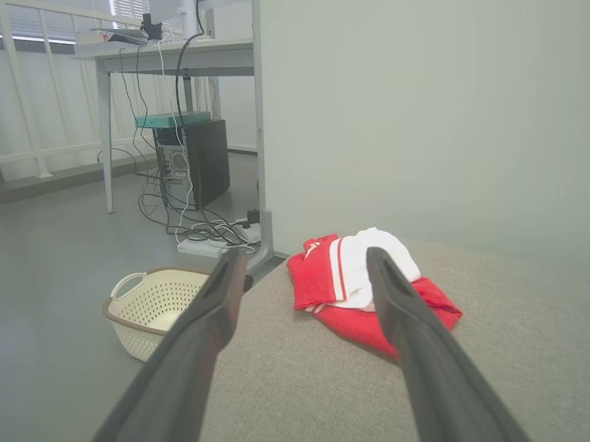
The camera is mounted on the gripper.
Query: What's the camera's distance to the spot at pixel x=16, y=319 in inches? Leave out the unit.
Result: 35.1
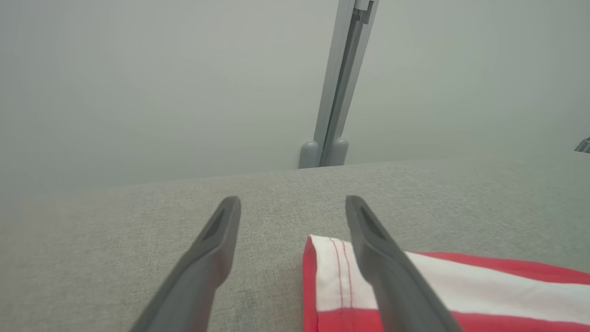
Query: What's the camera's distance to the spot at pixel x=155, y=31 in inches? Leave out the unit.
Result: 15.0
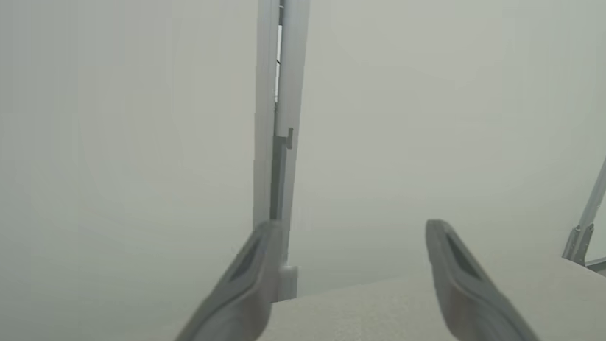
Query: What's the camera's distance to the spot at pixel x=87, y=205 in inches? Leave out the unit.
Result: 20.8
